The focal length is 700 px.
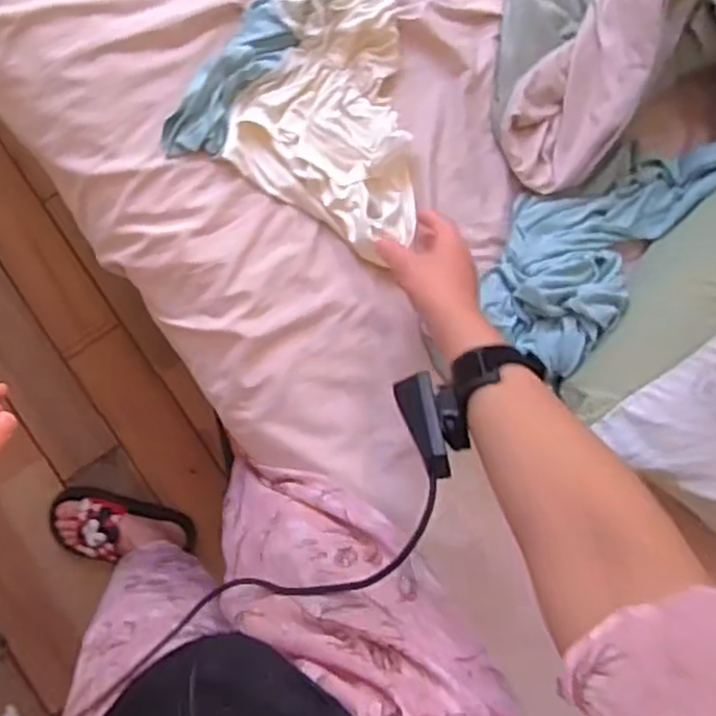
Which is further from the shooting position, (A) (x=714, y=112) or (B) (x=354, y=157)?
(A) (x=714, y=112)

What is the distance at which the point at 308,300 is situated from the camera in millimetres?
690

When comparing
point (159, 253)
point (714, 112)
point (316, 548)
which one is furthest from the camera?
point (714, 112)

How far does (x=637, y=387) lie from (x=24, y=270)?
38.47 inches

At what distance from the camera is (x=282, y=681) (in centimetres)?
46.6

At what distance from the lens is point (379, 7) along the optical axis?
0.644 metres

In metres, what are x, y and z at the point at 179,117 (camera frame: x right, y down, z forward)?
(-0.175, -0.237, 0.634)

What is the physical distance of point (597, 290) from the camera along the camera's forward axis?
27.41 inches

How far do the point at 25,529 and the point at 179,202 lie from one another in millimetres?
806

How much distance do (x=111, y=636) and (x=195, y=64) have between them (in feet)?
1.940

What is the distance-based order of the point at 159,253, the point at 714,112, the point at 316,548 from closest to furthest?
the point at 316,548 → the point at 159,253 → the point at 714,112

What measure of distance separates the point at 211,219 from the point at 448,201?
0.805ft

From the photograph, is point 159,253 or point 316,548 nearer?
point 316,548

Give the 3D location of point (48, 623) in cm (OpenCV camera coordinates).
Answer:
(-54.1, 44.3, 123.8)

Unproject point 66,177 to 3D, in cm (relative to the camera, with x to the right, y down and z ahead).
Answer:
(-30.7, -18.9, 67.0)

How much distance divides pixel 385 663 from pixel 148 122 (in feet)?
1.657

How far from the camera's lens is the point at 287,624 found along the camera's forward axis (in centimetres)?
54.7

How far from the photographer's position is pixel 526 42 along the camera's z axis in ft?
2.324

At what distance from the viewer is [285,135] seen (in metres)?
0.667

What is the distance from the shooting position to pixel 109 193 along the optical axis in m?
0.667

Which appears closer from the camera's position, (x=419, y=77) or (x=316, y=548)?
(x=316, y=548)

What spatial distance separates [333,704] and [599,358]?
403mm

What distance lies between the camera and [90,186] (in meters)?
0.668
